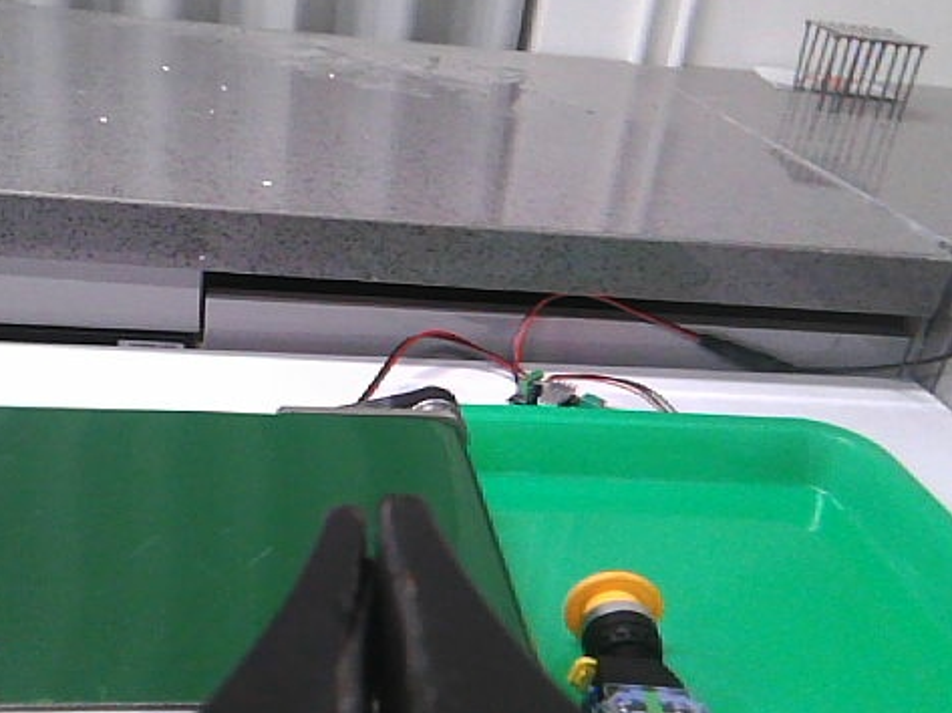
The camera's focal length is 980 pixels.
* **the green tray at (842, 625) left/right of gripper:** right
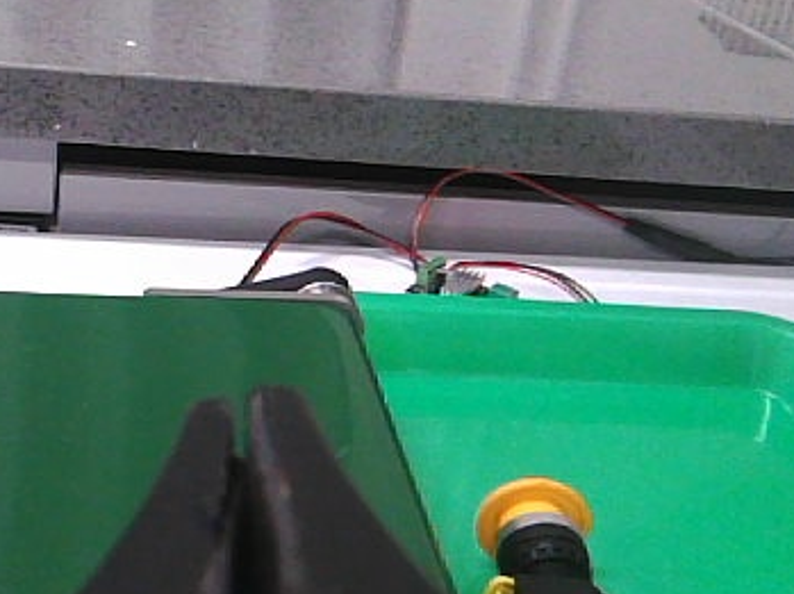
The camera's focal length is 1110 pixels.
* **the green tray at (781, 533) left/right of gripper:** right
